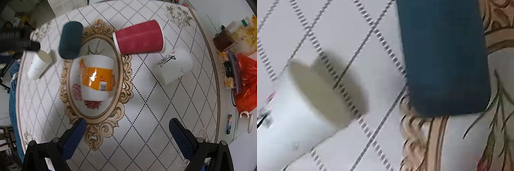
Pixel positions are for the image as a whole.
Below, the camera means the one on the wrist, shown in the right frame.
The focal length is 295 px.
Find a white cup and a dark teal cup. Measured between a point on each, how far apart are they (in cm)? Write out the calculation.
White cup: pixel (293, 124), depth: about 21.7 cm
Dark teal cup: pixel (441, 52), depth: about 21.4 cm
Difference in the image plane: about 12.4 cm
Depth difference = 21.7 - 21.4 = 0.3 cm
Distance = sqrt(difference in the image plane^2 + depth difference^2) = sqrt(12.4^2 + 0.3^2) = 12.4 cm
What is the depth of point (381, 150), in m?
0.268
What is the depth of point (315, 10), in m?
0.292
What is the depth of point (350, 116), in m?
0.275
